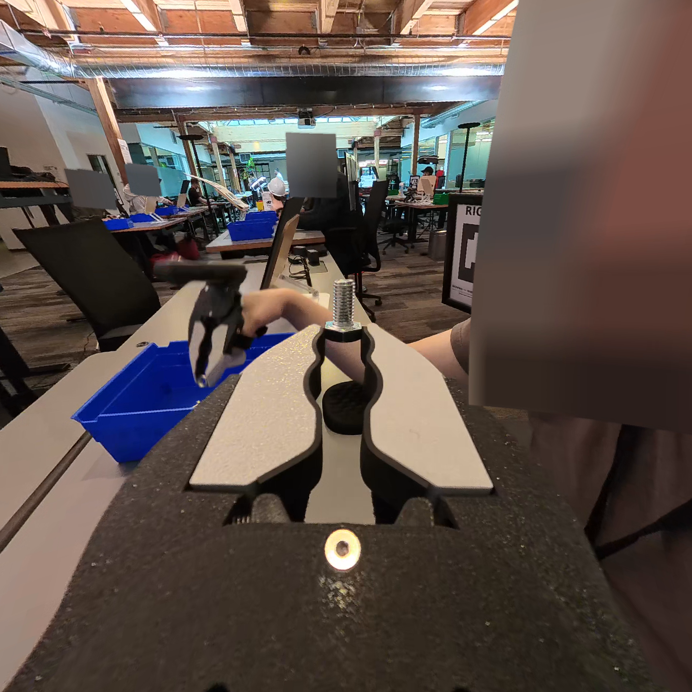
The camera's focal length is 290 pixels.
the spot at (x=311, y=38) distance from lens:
4.3m
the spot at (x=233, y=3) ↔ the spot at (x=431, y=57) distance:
3.0m
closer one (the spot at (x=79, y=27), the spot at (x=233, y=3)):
the spot at (x=233, y=3)
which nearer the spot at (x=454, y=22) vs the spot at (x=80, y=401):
the spot at (x=80, y=401)
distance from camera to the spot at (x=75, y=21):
4.2m
